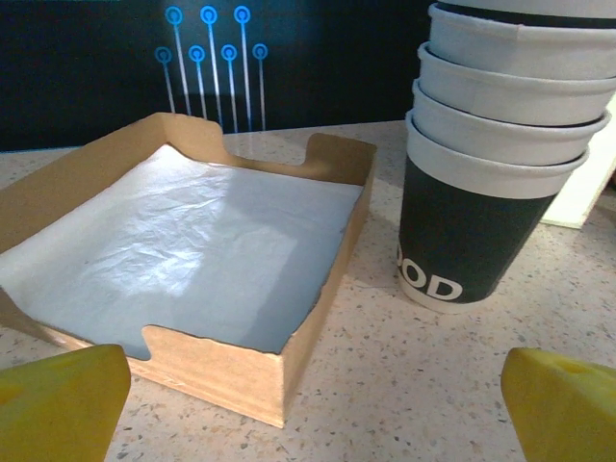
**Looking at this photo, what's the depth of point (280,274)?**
~0.242 m.

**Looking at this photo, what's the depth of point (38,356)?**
~0.202 m.

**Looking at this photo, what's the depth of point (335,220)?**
~0.291 m.

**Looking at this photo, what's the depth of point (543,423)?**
~0.078 m.

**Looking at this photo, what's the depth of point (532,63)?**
~0.135 m.

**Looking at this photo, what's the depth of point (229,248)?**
~0.260 m.

